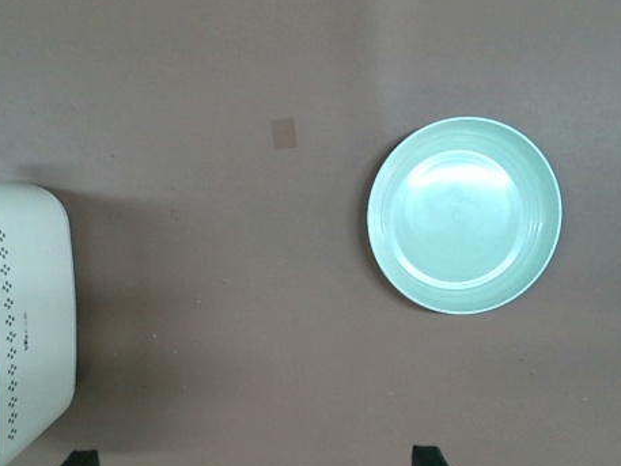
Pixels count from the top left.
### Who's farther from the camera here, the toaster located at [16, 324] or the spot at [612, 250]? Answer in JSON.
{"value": "spot at [612, 250]"}

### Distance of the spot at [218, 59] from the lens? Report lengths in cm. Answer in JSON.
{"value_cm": 53.8}

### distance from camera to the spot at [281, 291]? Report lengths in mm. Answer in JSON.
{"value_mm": 552}

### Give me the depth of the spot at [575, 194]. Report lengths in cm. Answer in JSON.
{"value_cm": 56.4}

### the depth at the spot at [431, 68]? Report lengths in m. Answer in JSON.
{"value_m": 0.550}

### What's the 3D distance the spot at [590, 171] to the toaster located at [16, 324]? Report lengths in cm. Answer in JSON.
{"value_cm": 56.6}

